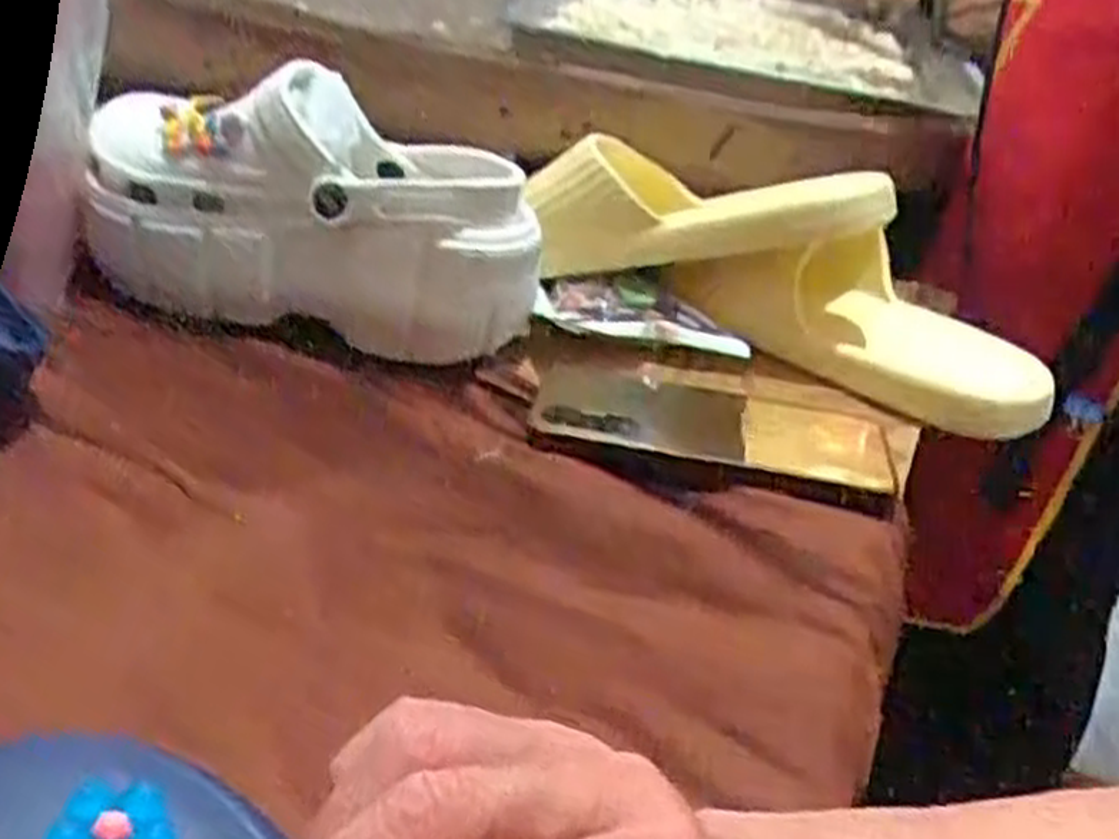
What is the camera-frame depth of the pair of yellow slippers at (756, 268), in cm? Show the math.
Edge pixels: (525, 184), (1054, 392)
Actual size across the line of sight: about 30.0 cm
Size in the image = sqrt((1054 - 525)^2 + (392 - 184)^2) = 568 px
Focal length: about 1130 px
Depth = focal length * actual size / size in the image = 1130 * 30.0 / 568 = 59.7 cm
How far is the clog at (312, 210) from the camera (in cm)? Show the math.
Edge pixels: (88, 154), (542, 251)
Actual size across the line of sight: about 23.1 cm
Size in the image = sqrt((542 - 88)^2 + (251 - 154)^2) = 464 px
Depth = focal length * actual size / size in the image = 1130 * 23.1 / 464 = 56.3 cm
